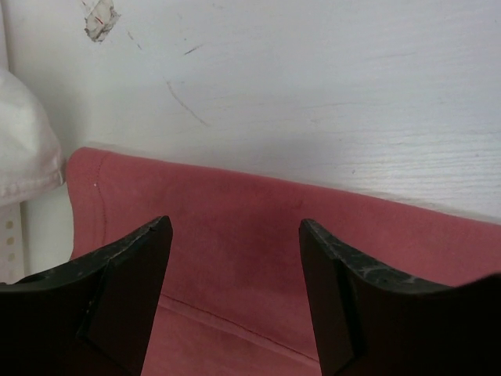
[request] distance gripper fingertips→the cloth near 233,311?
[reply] Distance from the claw tips to the cloth near 233,311 is estimated at 6.8 cm.
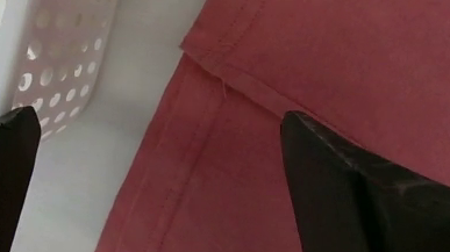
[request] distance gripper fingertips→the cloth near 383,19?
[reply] Distance from the claw tips to the cloth near 383,19 is estimated at 9.5 cm.
